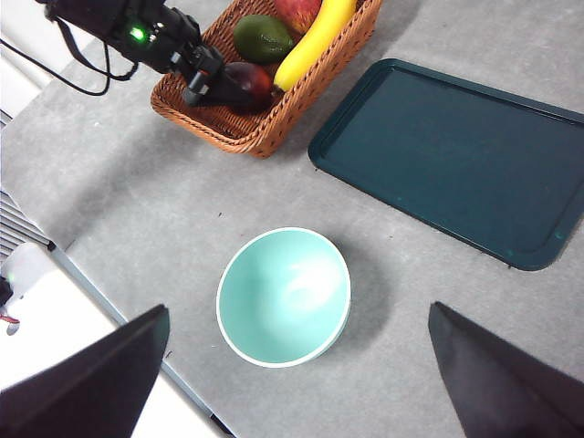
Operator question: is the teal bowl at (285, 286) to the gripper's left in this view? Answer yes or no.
yes
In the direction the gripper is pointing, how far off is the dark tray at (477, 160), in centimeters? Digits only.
28.7
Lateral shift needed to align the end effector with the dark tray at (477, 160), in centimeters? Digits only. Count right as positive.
+17.2
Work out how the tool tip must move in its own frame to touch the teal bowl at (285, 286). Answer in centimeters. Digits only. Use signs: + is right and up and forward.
[-1.4, -13.8, +24.9]
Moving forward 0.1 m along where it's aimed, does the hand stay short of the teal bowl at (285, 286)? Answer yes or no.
yes
